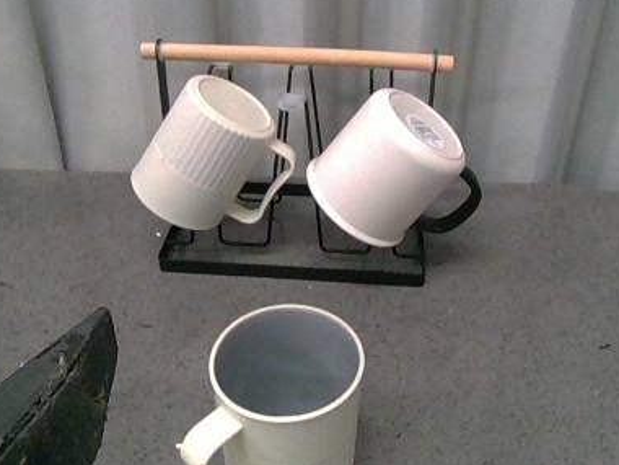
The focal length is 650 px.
Input: Suppose the smooth white mug at pixel (x=215, y=131) and a cup placed at the exact middle of the image trade positions. Which way does the cup travel, left or right?
Output: left
Input: After applying np.flipud to the image, which would appear lower, the cup at pixel (x=285, y=366) or the smooth white mug at pixel (x=215, y=131)?
Output: the smooth white mug
Input: Using top-left origin pixel coordinates, which of the wooden bar at pixel (x=206, y=53) or the cup at pixel (x=285, y=366) has the minimum vertical coordinate?
Output: the wooden bar
